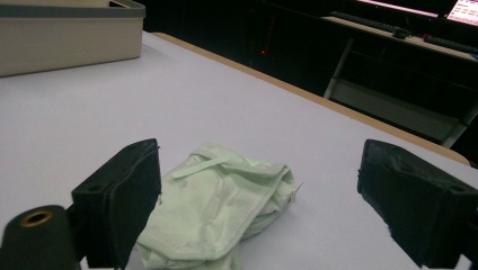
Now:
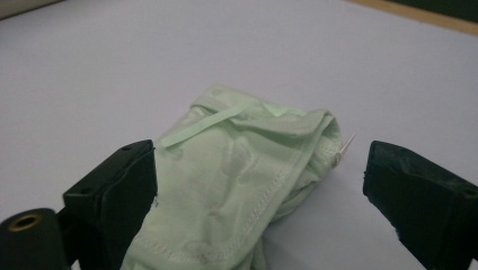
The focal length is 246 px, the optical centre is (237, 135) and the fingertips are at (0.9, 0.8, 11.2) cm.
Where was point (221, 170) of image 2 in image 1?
[215, 196]
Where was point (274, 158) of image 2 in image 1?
[250, 190]
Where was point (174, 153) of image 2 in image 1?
[180, 183]
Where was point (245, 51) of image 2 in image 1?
[228, 122]
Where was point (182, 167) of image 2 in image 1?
[186, 192]
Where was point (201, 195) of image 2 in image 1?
[199, 211]
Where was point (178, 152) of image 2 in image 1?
[183, 182]
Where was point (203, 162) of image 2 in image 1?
[201, 190]
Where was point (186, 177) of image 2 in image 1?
[189, 199]
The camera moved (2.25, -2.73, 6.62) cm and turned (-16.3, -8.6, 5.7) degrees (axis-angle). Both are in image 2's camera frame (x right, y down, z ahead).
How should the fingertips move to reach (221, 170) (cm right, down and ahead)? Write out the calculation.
In image 1: (215, 196)
Lens distortion: small
With the camera's turn undone = (215, 196) rotated by (16.3, 8.6, -5.7) degrees = (255, 125)
Shift in y = 125 - 170 = -45 px
Pixels from centre = 125 - 135 = -10 px
Depth = (focal length · move down - pixels from centre · move ahead) / shift = (246 · (-2.73) - (-10) · 6.62) / (-45) = (-671.58 - (-66.2)) / (-45) = -605.38 / (-45) = 13.5 cm
Right of the camera = (x - centre x) · depth / focal length = (221 - 237) · 13.5 / 246 = -0.9 cm
Down from the camera = (y - centre y) · depth / focal length = (170 - 135) · 13.5 / 246 = 1.9 cm
Offset = (right, down, depth) - fingertips = (-0.9, 1.9, 13.5) - (0.9, 0.8, 11.2) = (-1.8, 1.1, 2.3) cm
Is that point where the fingertips would close? no
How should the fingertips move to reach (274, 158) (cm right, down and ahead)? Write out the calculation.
In image 1: (250, 190)
Lens distortion: small
With the camera's turn undone = (250, 190) rotated by (16.3, 8.6, -5.7) degrees = (289, 116)
Shift in y = 116 - 158 = -42 px
Pixels from centre = 116 - 135 = -19 px
Depth = (focal length · move down - pixels from centre · move ahead) / shift = (246 · (-2.73) - (-19) · 6.62) / (-42) = (-671.58 - (-125.78)) / (-42) = -545.8 / (-42) = 13.0 cm
Right of the camera = (x - centre x) · depth / focal length = (274 - 237) · 13.0 / 246 = 2.0 cm
Down from the camera = (y - centre y) · depth / focal length = (158 - 135) · 13.0 / 246 = 1.2 cm
Offset = (right, down, depth) - fingertips = (2.0, 1.2, 13.0) - (0.9, 0.8, 11.2) = (1.1, 0.4, 1.8) cm
Is that point where the fingertips would close? no
